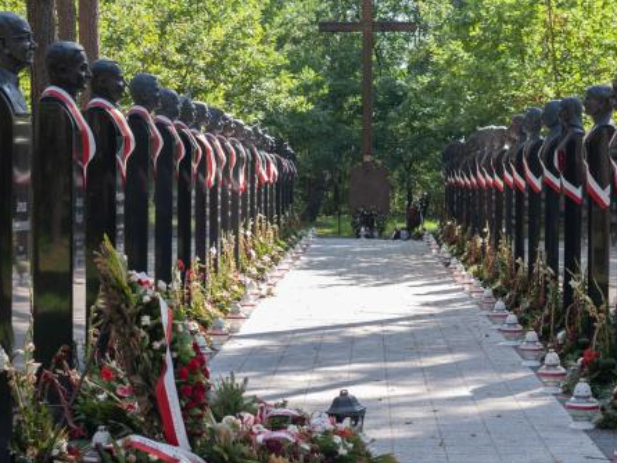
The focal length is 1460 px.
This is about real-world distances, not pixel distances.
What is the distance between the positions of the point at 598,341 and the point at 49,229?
4461mm

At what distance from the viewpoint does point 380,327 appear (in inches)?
633

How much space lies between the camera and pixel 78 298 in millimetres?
9200

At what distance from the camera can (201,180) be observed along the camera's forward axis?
16.9m

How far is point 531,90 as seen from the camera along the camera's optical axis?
1229 inches

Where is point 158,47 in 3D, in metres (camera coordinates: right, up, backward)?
(-3.11, 3.82, -30.64)

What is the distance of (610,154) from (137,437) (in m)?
4.95

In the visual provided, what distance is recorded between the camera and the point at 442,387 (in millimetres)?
11289

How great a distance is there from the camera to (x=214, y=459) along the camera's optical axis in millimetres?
7352

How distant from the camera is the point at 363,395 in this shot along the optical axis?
1081 centimetres

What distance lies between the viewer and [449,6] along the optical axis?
43073 millimetres

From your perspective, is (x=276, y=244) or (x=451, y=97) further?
(x=451, y=97)

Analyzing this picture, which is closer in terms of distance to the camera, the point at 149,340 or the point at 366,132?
the point at 149,340

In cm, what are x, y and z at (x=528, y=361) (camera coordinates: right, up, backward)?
(196, -115, -1296)

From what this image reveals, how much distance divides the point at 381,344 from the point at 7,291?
7.25 metres

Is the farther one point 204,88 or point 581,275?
point 204,88

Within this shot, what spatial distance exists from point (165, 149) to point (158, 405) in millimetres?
6987

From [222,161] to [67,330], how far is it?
992 cm

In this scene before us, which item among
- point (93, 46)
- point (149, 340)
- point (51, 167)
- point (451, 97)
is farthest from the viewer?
point (451, 97)

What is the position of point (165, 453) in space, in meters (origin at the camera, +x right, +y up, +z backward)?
(-0.69, -1.08, -7.11)

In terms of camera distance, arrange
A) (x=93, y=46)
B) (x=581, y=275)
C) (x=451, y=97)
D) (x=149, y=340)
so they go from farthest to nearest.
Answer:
(x=451, y=97) > (x=93, y=46) > (x=581, y=275) > (x=149, y=340)

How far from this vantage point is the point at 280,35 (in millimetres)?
48020

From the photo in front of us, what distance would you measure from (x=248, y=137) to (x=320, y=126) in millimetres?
22889
